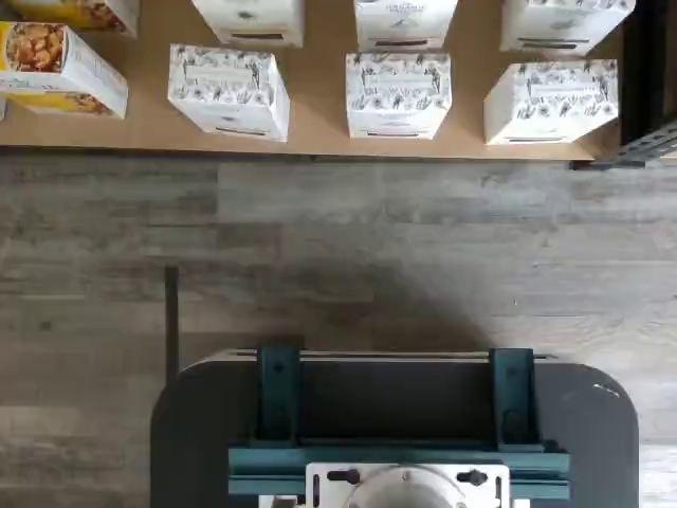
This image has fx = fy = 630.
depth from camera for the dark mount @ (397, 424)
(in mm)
664 mm
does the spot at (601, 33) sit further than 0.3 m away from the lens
yes
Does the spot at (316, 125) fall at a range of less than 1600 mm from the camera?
yes
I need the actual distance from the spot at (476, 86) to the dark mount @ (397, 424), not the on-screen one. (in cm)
52.2 cm
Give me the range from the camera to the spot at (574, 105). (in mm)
760 mm
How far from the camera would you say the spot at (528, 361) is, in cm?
63.7 cm
